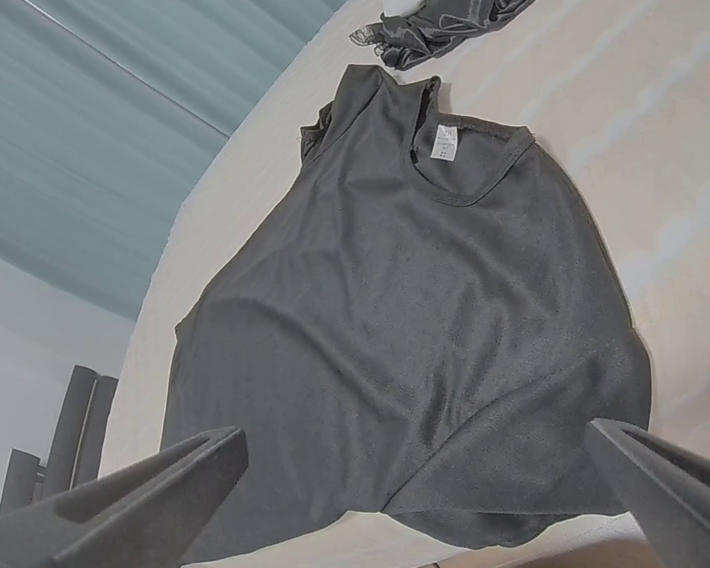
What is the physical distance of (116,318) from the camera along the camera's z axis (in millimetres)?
2453

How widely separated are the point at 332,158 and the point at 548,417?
39.0cm

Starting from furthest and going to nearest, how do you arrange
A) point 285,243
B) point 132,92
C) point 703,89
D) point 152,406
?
point 132,92 > point 152,406 > point 285,243 > point 703,89

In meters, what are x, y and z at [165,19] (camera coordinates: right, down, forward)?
(-0.876, -1.125, 1.326)

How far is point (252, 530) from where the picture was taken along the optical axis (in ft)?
1.00

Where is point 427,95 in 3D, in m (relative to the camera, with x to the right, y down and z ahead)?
(0.070, -0.188, 0.339)

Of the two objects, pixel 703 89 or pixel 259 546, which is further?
pixel 259 546

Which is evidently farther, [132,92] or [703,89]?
[132,92]

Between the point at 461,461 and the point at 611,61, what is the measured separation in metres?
0.28

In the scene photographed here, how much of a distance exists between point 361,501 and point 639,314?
198mm

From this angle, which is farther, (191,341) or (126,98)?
(126,98)

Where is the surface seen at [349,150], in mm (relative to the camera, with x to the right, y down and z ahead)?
(-8, -156, 423)

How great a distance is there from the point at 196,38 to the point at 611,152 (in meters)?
1.81

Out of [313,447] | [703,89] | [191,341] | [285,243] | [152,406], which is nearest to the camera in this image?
[703,89]

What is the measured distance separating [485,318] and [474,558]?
548 millimetres

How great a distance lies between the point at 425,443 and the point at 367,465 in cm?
4.9

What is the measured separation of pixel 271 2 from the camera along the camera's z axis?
1342 millimetres

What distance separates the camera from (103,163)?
68.48 inches

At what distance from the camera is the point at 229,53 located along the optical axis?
1479mm

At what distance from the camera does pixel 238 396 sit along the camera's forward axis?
0.40 meters

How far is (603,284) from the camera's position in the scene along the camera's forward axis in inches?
6.03

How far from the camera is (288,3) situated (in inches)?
53.30

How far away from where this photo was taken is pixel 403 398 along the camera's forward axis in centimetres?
22.5
